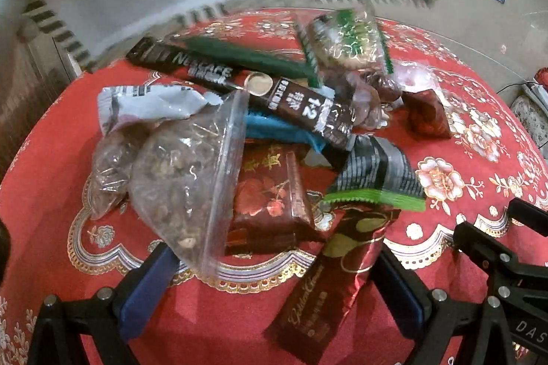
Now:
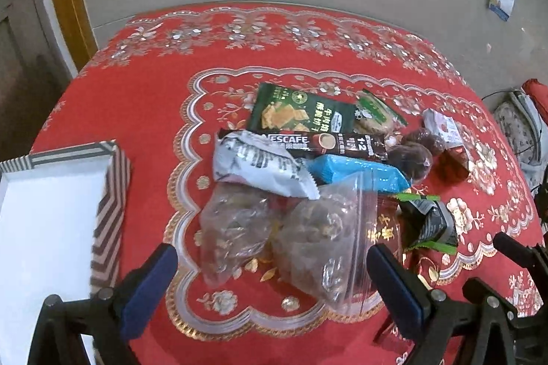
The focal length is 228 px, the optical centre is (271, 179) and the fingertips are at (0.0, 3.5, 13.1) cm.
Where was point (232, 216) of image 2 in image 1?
[104, 152]
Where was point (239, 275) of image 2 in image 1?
[122, 213]
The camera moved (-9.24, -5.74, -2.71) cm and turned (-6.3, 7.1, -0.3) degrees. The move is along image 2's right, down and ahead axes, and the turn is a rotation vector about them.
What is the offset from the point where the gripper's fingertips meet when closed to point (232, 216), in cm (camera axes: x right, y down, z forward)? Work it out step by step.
In image 1: (104, 152)
Lens distortion: too large to triangulate
Depth by eye ~ 13.6 cm
Right of the camera = (x - centre x) * depth / focal length = (232 - 271) * 13.6 / 228 = -2.3 cm
Down from the camera = (y - centre y) * depth / focal length = (216 - 179) * 13.6 / 228 = 2.2 cm
Offset = (right, down, depth) - fingertips = (-2.3, 2.2, 13.6) - (0.0, 3.5, 13.1) = (-2.3, -1.3, 0.5) cm
Is that point where the fingertips would close? maybe
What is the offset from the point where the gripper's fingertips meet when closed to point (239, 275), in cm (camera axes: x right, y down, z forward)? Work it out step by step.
In image 1: (122, 213)
Lens distortion: too large to triangulate
Depth by eye ~ 14.4 cm
Right of the camera ~ -2.1 cm
Down from the camera ~ 6.5 cm
Offset = (right, down, depth) - fingertips = (-2.1, 6.5, 14.4) - (0.0, 3.5, 13.1) = (-2.1, 3.0, 1.3) cm
Is that point where the fingertips would close? no
